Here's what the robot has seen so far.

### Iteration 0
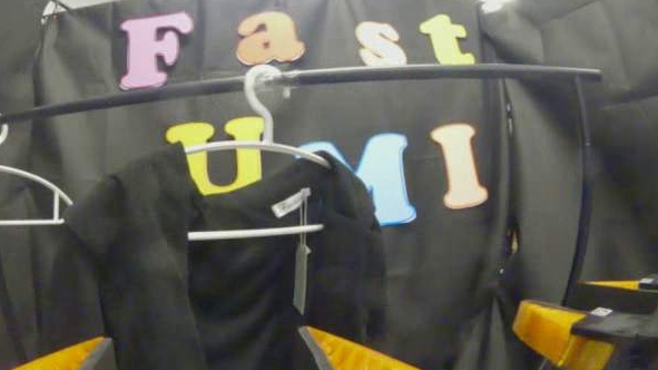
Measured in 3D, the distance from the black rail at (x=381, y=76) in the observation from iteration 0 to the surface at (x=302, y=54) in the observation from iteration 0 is 88.5 centimetres.

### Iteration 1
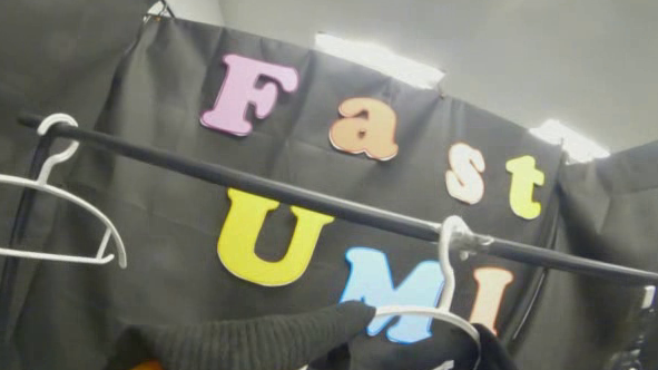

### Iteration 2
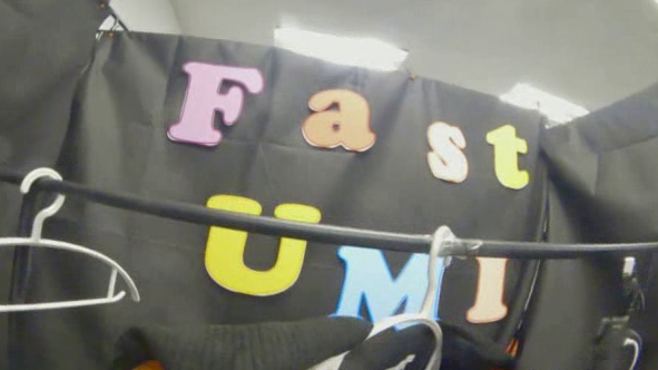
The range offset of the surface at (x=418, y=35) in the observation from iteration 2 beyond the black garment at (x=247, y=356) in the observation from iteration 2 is 269.9 centimetres.

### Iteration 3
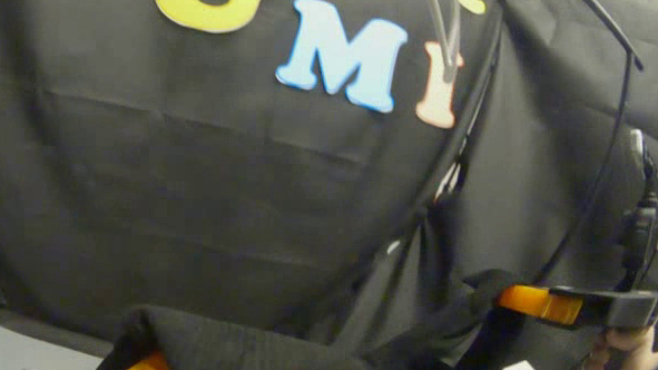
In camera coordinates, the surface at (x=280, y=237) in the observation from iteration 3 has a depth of 103.4 centimetres.
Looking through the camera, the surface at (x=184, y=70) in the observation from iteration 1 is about 112.1 centimetres away.
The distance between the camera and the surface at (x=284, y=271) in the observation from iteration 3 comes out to 107.8 centimetres.
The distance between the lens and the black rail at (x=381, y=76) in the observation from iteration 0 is 37.8 centimetres.
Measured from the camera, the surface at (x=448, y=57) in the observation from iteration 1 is 283.3 centimetres away.
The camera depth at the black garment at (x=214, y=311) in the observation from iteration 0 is 36.0 centimetres.
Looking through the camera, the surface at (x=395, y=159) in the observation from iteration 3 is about 113.2 centimetres away.
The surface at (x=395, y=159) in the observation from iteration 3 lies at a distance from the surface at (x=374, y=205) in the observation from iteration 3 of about 17.4 centimetres.
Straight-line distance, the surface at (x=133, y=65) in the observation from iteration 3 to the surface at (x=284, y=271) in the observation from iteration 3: 81.2 centimetres.
